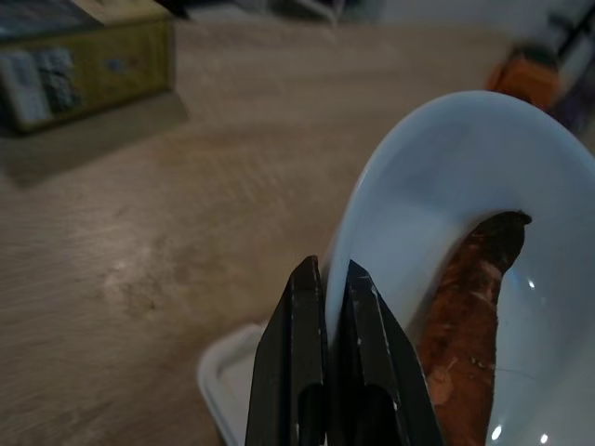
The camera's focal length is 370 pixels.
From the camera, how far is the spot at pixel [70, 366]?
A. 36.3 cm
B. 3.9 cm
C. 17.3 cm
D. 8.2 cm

C

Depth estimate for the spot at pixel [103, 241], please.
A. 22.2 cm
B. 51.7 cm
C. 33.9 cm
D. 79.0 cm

A

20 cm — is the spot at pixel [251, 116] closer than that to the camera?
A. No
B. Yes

A

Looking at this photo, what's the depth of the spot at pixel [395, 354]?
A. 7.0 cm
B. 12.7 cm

A

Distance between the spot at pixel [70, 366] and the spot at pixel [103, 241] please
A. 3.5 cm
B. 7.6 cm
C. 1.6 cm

B

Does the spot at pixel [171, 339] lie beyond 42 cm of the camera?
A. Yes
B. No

B

